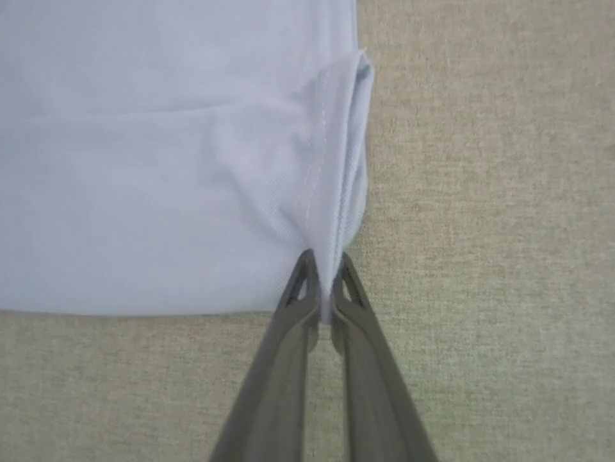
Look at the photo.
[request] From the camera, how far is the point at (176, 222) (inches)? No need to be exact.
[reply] 5 inches
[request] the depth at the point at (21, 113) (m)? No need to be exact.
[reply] 0.16 metres
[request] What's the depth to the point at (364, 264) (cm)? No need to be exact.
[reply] 12 centimetres
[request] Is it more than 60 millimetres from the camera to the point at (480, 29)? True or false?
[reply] true
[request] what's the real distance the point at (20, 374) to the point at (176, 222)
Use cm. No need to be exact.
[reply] 10 centimetres
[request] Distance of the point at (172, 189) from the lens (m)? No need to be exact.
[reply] 0.14 metres
